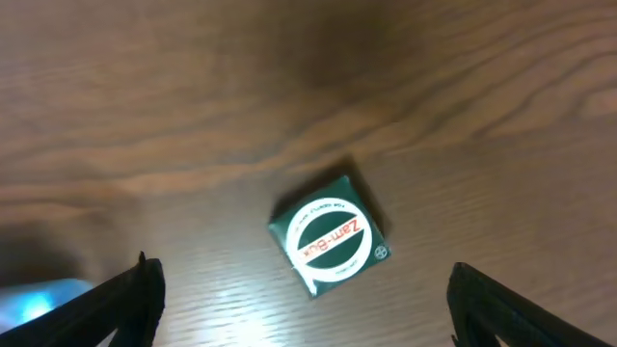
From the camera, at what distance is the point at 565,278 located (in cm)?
23.1

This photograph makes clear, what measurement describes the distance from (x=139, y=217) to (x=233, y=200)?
0.241 feet

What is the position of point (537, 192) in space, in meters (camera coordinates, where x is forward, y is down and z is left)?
(0.229, 0.015, -0.172)

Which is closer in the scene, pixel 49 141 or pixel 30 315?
pixel 30 315

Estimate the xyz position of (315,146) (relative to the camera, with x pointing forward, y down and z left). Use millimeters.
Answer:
(231, -19, -7)

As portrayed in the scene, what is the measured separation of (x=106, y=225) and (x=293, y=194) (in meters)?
0.14

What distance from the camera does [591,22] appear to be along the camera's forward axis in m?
0.23

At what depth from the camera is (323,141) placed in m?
0.23

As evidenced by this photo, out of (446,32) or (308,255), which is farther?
(446,32)

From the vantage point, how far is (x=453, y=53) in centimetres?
22.8

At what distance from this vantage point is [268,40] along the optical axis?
0.753ft

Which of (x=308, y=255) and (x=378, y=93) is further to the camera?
(x=378, y=93)

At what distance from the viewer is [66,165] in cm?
23.5

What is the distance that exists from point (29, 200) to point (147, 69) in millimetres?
134

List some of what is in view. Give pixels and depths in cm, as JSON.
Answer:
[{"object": "green box", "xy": [330, 237], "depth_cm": 20.7}]

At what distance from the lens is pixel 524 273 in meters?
0.23

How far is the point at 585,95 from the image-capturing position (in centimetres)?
22.7

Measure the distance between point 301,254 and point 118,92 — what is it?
0.18m
